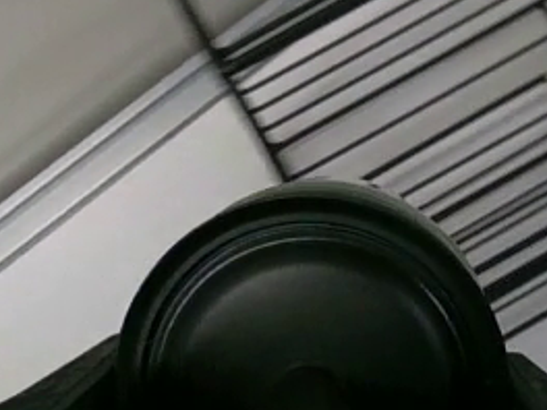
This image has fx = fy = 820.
How far back from the lens is the spot at 150,1? [centimetres] Return JSON. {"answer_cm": 56.4}
The spot at 384,255 is how far from the camera? [centimetres] Return JSON. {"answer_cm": 11.8}
In this image, which is closer: the spot at 9,243 or the spot at 508,301? Return JSON. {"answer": "spot at 508,301"}
Distance from the spot at 69,222 to the spot at 315,104? [centimetres] Return JSON. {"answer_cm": 19.6}
quick check: the spot at 69,222 or the spot at 512,394 closer to cam? Return JSON. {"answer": "spot at 512,394"}
How much distance separates the camera from the spot at 315,104? [centimetres] Return JSON. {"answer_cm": 58.0}
Straight-line distance, the spot at 9,243 to the spot at 508,301? [centimetres] Return JSON. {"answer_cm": 36.0}
